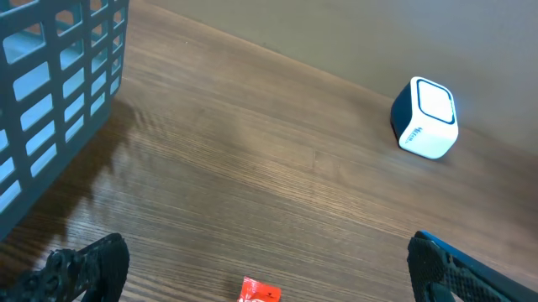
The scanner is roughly 11.7 centimetres across.
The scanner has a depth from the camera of 44.0 centimetres.
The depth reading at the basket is 17.0 centimetres.
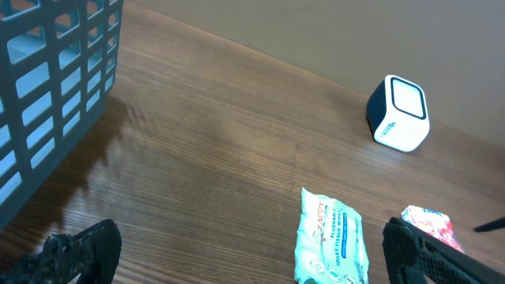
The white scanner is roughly 11.8 centimetres across.
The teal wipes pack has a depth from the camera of 25.5 centimetres.
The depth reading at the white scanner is 44.1 centimetres.
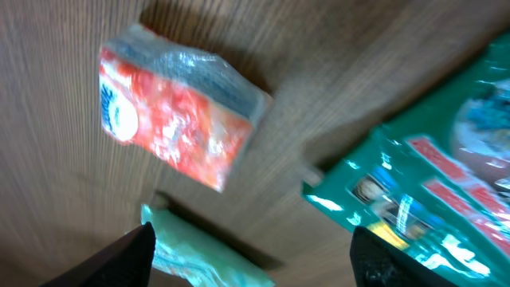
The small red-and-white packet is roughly 6.7 centimetres across.
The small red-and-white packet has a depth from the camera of 11.3 centimetres.
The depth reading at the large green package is 11.1 centimetres.
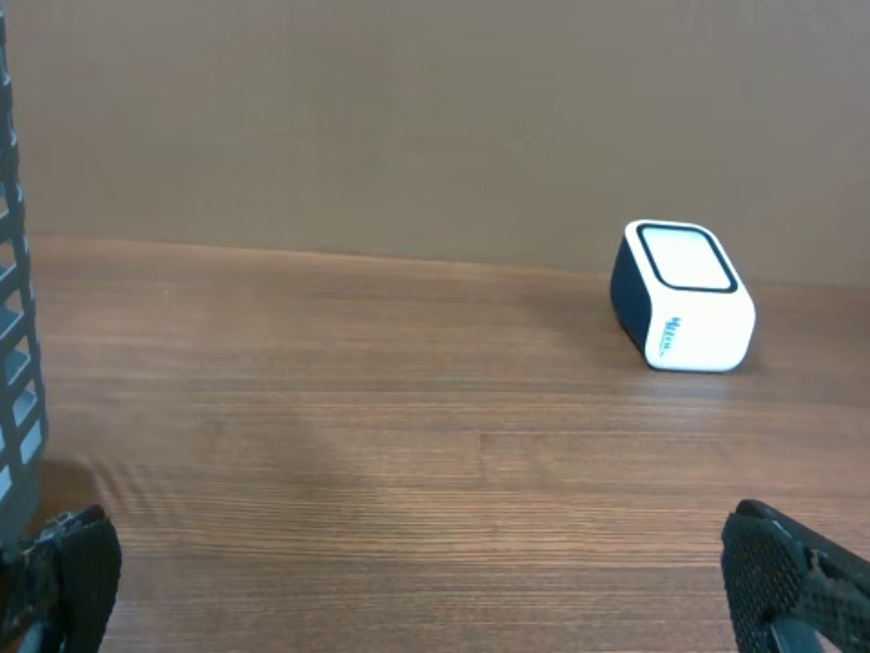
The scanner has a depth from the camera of 46.3 centimetres.
